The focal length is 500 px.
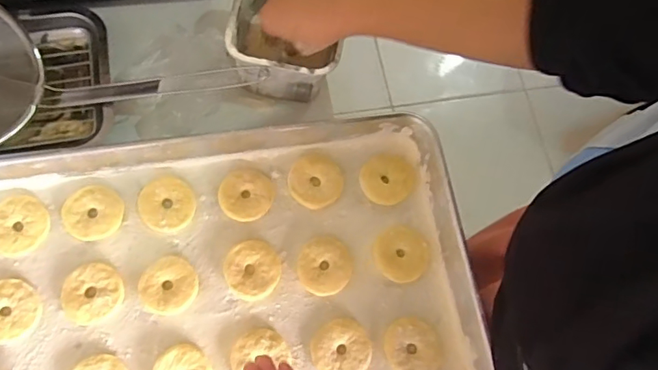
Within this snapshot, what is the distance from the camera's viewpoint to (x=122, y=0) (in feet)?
1.95

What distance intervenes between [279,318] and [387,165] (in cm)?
20.4

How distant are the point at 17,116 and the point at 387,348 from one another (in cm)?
46.8

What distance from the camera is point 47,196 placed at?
0.51m

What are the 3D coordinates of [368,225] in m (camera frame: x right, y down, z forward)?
(0.042, 0.045, 0.555)

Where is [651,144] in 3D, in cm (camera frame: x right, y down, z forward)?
(13.1, -1.6, 21.8)

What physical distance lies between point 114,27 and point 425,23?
15.33 inches

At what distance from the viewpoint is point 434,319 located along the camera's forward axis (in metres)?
0.52

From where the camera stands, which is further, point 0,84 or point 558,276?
point 0,84

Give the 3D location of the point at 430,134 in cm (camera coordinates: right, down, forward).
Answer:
(10.6, -5.3, 54.7)

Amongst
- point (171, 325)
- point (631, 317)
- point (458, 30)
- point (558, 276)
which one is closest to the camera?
point (631, 317)

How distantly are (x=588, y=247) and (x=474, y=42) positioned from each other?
0.26 meters

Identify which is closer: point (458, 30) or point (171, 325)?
point (458, 30)

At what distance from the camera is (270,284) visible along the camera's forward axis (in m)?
0.51

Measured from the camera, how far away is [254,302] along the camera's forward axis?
0.50 meters

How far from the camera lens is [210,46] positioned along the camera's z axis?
1.839 feet

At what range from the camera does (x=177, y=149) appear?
0.52 m

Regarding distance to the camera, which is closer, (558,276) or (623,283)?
(623,283)

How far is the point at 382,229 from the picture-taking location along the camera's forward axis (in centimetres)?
55.4

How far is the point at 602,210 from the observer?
0.729 feet

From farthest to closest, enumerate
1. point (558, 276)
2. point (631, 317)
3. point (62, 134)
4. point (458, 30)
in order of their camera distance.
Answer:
1. point (62, 134)
2. point (458, 30)
3. point (558, 276)
4. point (631, 317)

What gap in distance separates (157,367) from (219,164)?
0.22 meters

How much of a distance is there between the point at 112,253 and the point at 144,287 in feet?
0.18
